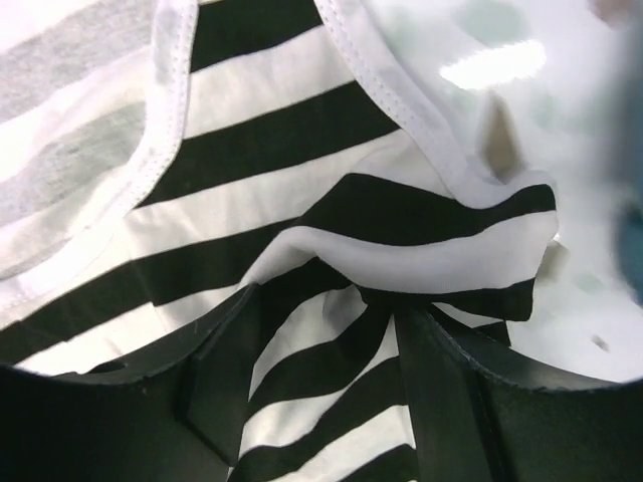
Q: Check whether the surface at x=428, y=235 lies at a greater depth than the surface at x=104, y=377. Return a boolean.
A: True
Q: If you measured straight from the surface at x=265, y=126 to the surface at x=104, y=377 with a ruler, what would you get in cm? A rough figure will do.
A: Close to 10cm.
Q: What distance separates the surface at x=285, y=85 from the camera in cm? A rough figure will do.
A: 13cm from the camera.
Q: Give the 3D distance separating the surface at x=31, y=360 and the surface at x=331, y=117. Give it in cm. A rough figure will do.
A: 18cm or so.
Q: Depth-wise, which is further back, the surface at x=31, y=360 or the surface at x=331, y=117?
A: The surface at x=31, y=360.
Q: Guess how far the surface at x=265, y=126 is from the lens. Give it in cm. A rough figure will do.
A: Roughly 14cm from the viewpoint.
